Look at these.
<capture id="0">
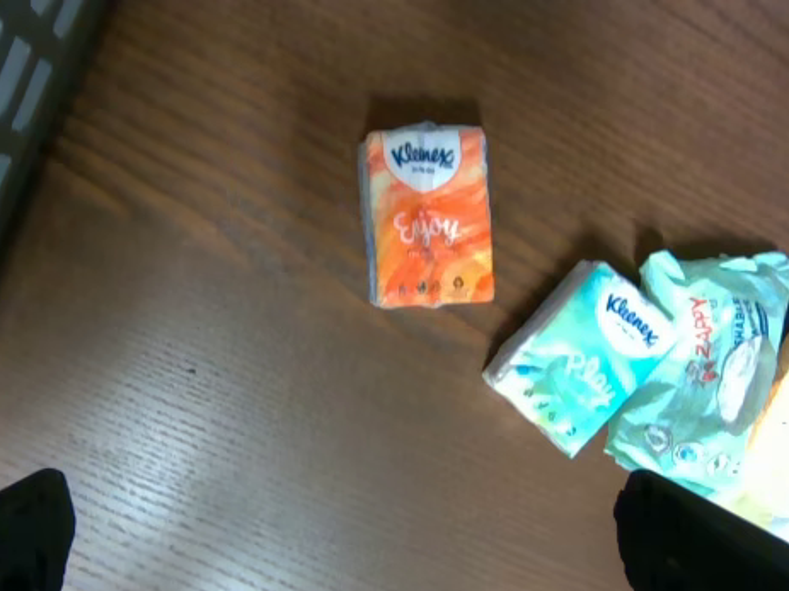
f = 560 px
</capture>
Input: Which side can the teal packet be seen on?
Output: Right
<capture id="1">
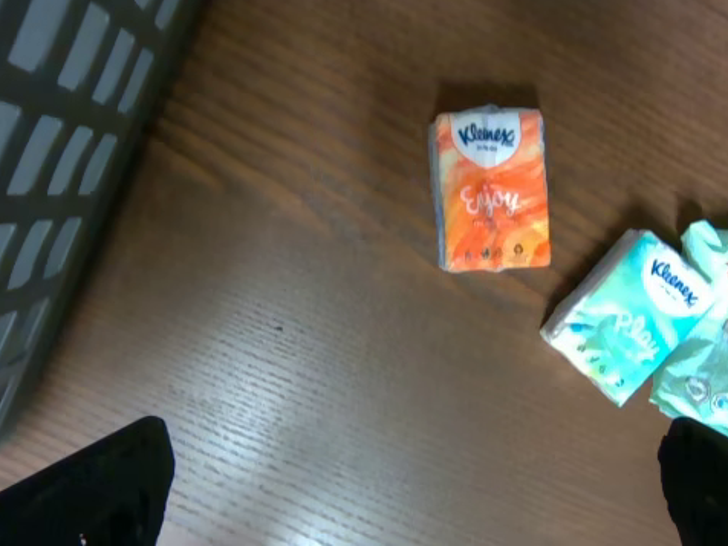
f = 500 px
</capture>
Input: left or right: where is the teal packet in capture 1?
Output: Right
